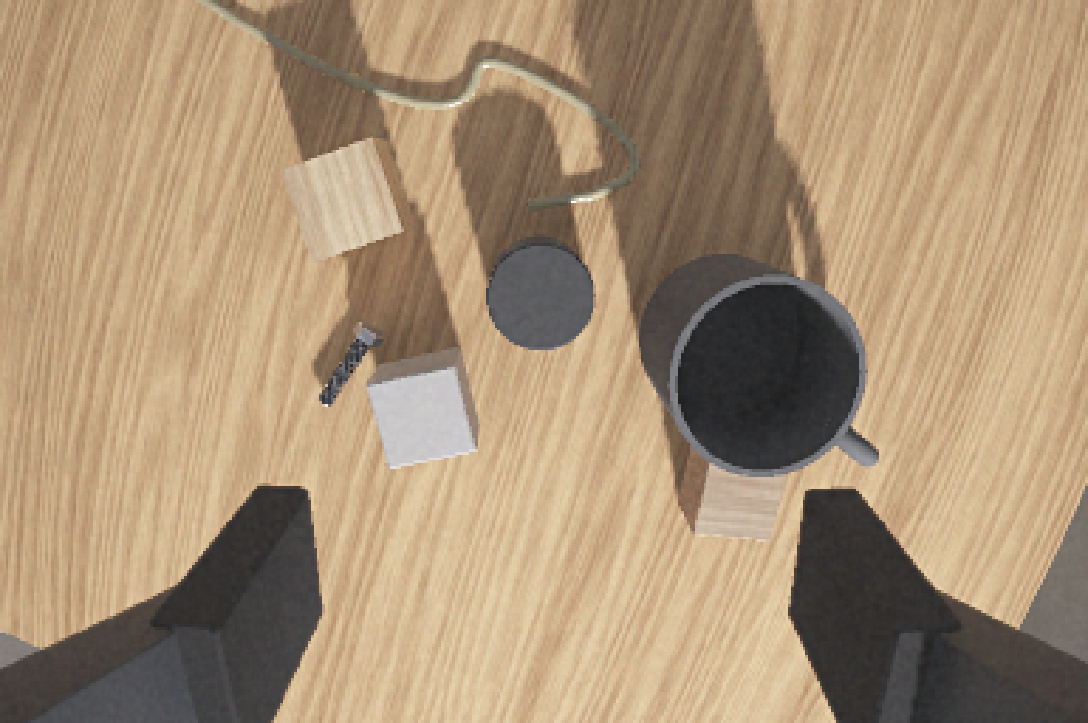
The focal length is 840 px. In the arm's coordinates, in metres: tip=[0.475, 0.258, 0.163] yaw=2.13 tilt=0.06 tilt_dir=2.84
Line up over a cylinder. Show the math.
Cylinder: pixel (541, 295)
Where the gripper would land: (529, 293)
Offset right in the image ~ 0.004 m
Offset up in the image ~ 0.000 m
Image right, in the arm's axes = (cos(yaw), sin(yaw)) = (cos(2.13), sin(2.13)) = (-0.531, 0.848)
Image up, in the arm's axes = (-sin(yaw), cos(yaw)) = (-0.848, -0.531)
Move = offset right * image right + offset up * image up = 0.004 * (-0.531, 0.848) + 0.000 * (-0.848, -0.531) = (-0.002, 0.003) m
New position = tip + move = (0.475, 0.258) + (-0.002, 0.003) = (0.473, 0.261) m
Length of the move = sqrt((-0.002)**2 + 0.003**2) = 0.004 m
Lined up before the move (within 0.02 m)? 0.004 < 0.02, so yes
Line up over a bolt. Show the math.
Bolt: pixel (351, 360)
Where the gripper would land: (529, 293)
Offset right in the image ~ -0.081 m
Offset up in the image ~ -0.033 m
Image right, in the arm's axes = (cos(yaw), sin(yaw)) = (cos(2.13), sin(2.13)) = (-0.531, 0.848)
Image up, in the arm's axes = (-sin(yaw), cos(yaw)) = (-0.848, -0.531)
Move = offset right * image right + offset up * image up = -0.081 * (-0.531, 0.848) + (-0.033) * (-0.848, -0.531) = (0.071, -0.051) m
New position = tip + move = (0.475, 0.258) + (0.071, -0.051) = (0.546, 0.207) m
Length of the move = sqrt(0.071**2 + (-0.051)**2) = 0.087 m
Lined up before the move (within 0.02 m)? 0.087 >= 0.02, so no
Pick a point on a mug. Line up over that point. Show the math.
Mug: pixel (755, 365)
Where the gripper would land: (529, 293)
Offset right in the image ~ 0.106 m
Offset up in the image ~ -0.038 m
Image right, in the arm's axes = (cos(yaw), sin(yaw)) = (cos(2.13), sin(2.13)) = (-0.531, 0.848)
Image up, in the arm's axes = (-sin(yaw), cos(yaw)) = (-0.848, -0.531)
Move = offset right * image right + offset up * image up = 0.106 * (-0.531, 0.848) + (-0.038) * (-0.848, -0.531) = (-0.024, 0.110) m
New position = tip + move = (0.475, 0.258) + (-0.024, 0.110) = (0.451, 0.368) m
Length of the move = sqrt((-0.024)**2 + 0.110**2) = 0.113 m
Lined up before the move (within 0.02 m)? 0.113 >= 0.02, so no
